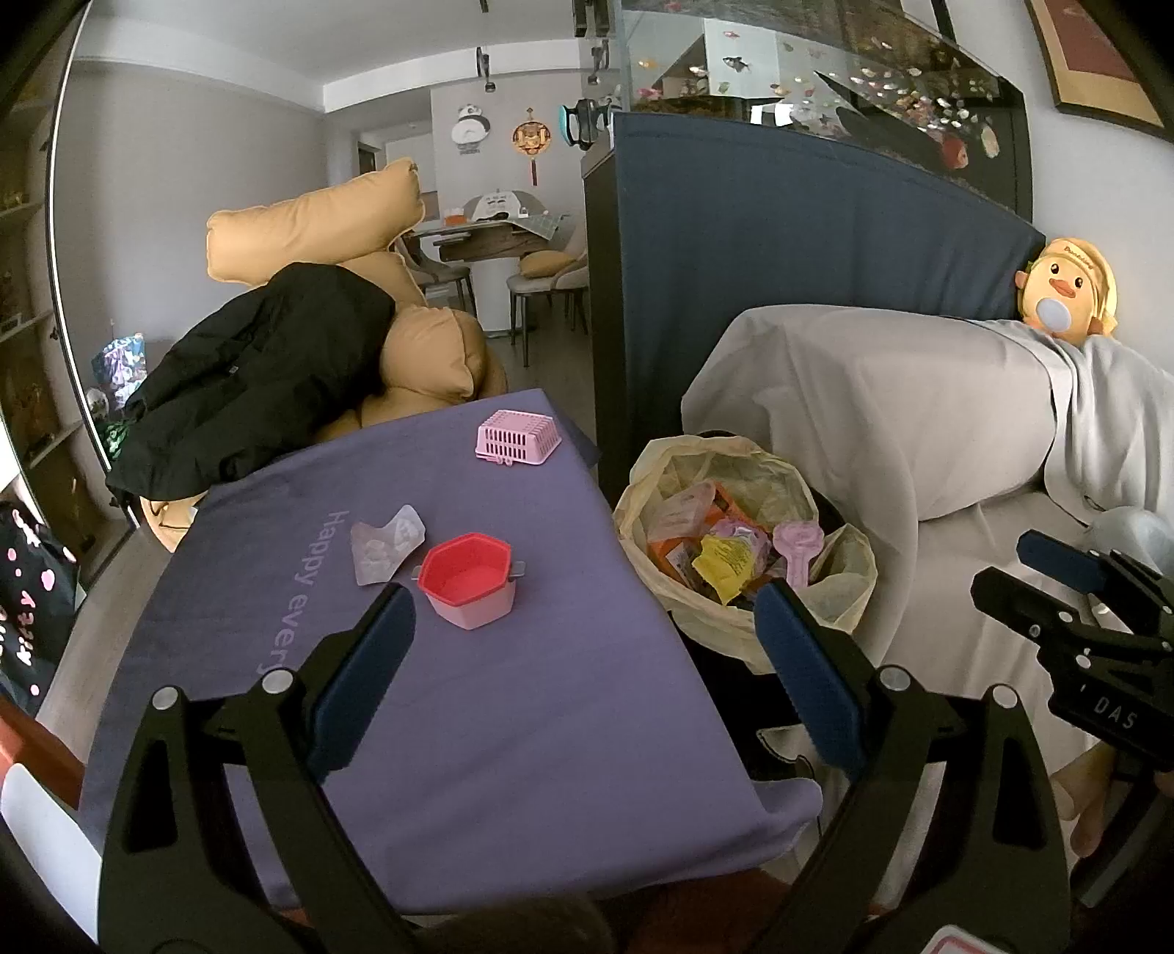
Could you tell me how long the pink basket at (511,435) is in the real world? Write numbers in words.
Eighty-seven millimetres.

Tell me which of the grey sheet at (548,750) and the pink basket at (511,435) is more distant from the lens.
The pink basket.

